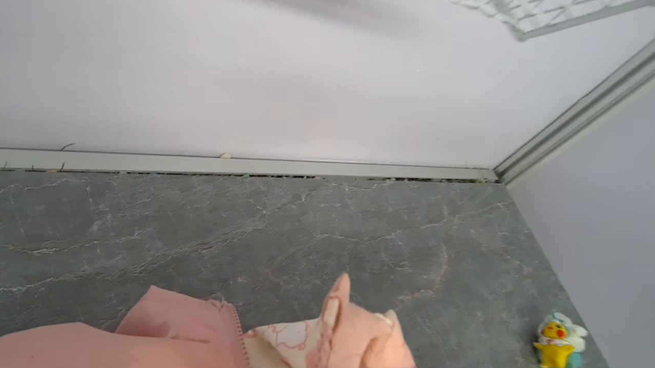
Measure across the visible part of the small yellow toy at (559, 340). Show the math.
True size: about 6.4 cm
Opposite edges: (541, 367), (572, 322)
Size in the image = sqrt((572 - 541)^2 + (367 - 322)^2) = 55 px
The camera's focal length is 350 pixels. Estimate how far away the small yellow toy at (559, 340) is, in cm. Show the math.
Depth = focal length * true size / size in the image = 350 * 6.4 / 55 = 40.7 cm
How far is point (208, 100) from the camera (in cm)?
34.3
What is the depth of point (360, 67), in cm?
36.3
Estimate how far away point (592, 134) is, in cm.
54.2
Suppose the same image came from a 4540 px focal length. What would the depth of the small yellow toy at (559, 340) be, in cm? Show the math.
Depth = focal length * true size / size in the image = 4540 * 6.4 / 55 = 528.3 cm
